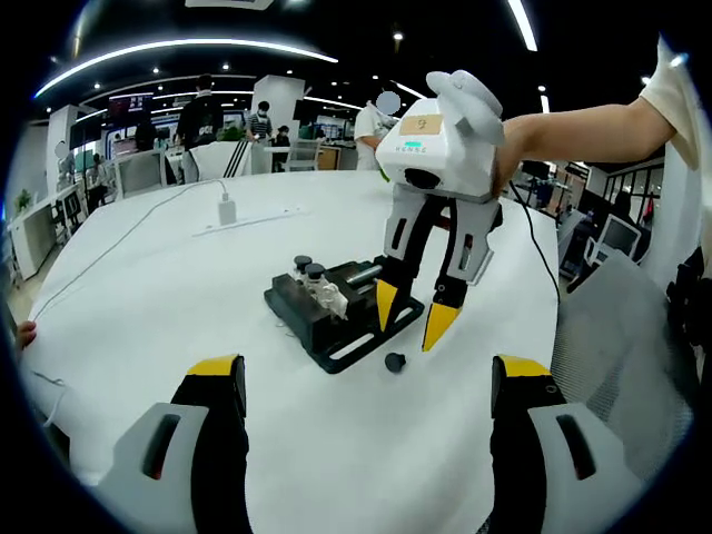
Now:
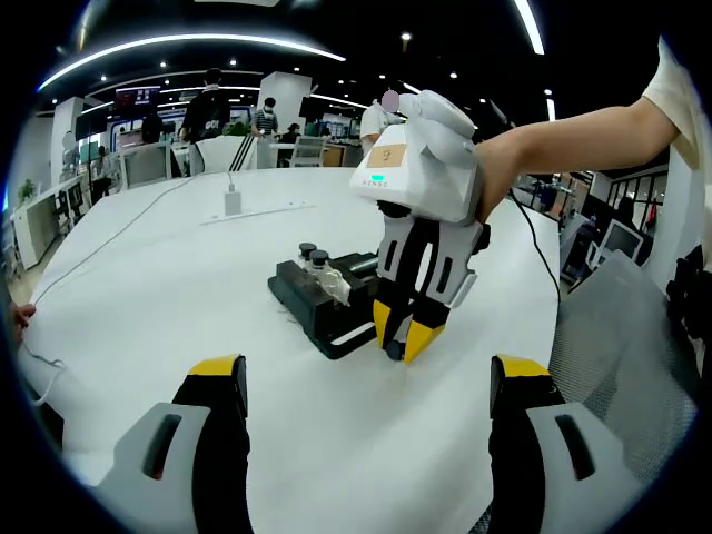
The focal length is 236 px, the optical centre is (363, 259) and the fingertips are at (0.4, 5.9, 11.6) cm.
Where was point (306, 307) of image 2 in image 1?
[303, 322]
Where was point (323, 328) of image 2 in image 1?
[321, 343]
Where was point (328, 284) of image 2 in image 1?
[325, 298]
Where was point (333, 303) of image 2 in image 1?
[330, 317]
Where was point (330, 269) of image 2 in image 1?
[327, 283]
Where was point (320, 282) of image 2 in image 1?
[317, 296]
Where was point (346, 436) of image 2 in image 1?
[347, 448]
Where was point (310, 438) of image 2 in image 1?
[311, 452]
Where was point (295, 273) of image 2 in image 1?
[291, 287]
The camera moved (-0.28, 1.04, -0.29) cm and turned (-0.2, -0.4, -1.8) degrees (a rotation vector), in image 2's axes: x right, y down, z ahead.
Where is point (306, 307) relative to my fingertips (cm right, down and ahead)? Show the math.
Same point in image 1: (303, 322)
Lens distortion: too large to triangulate
Depth ~ 20.8 cm
Right of the camera ~ -5.2 cm
Down from the camera ~ 4.4 cm
Offset = (right, down, depth) - fingertips = (-5.2, 4.4, 20.8) - (0.4, 5.9, 11.6) = (-5.6, -1.5, 9.2) cm
Between the fingers? no
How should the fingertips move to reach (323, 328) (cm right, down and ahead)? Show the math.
Same point in image 1: (321, 343)
Lens distortion: small
Without the rotation = (321, 343) rotated by (0.2, 0.4, 1.8) degrees = (320, 341)
Parallax in y = 341 - 328 = 13 px
Pixels from centre = 341 - 259 = 82 px
Depth = (focal length * move down - pixels from centre * move ahead) / parallax = (236 * 1.04 - 82 * (-0.29)) / 13 = (245.44 - (-23.78)) / 13 = 269.22 / 13 = 20.7 cm
Right of the camera ~ -3.7 cm
Down from the camera ~ 6.4 cm
Offset = (right, down, depth) - fingertips = (-3.7, 6.4, 20.7) - (0.4, 5.9, 11.6) = (-4.1, 0.5, 9.1) cm
Between the fingers? no
